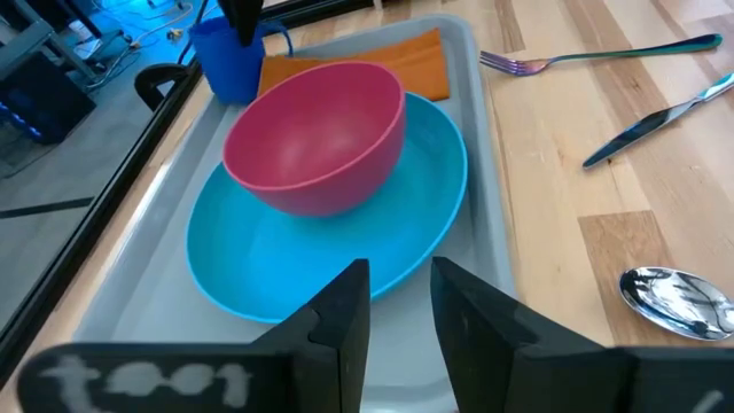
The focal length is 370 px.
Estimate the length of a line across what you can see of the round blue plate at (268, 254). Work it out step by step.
Actual size ≈ 22.6 cm
Opposite edges: (191, 271), (467, 167)
Apparent size = √((467 - 191)² + (271 - 167)²) = 295 px
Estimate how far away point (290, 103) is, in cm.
32.4
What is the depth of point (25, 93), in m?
2.634
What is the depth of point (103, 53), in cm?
359.9
